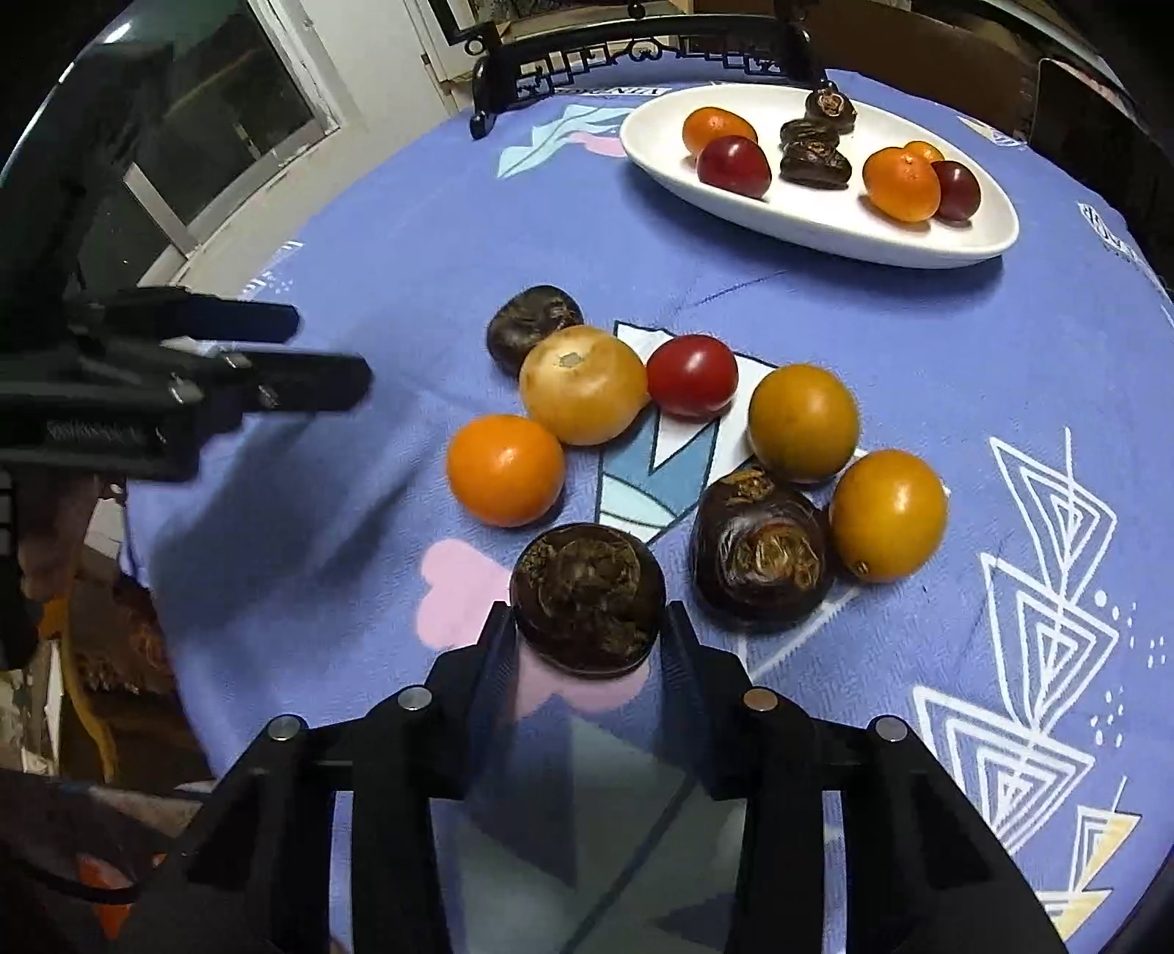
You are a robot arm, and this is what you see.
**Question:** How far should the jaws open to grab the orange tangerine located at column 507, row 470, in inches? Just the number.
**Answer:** 1.5

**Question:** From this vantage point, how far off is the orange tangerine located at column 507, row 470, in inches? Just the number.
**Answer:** 5.2

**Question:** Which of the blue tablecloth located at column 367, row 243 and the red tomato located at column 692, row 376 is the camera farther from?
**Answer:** blue tablecloth

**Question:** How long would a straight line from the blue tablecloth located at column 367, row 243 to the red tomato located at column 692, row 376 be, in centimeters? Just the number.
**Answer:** 29.9

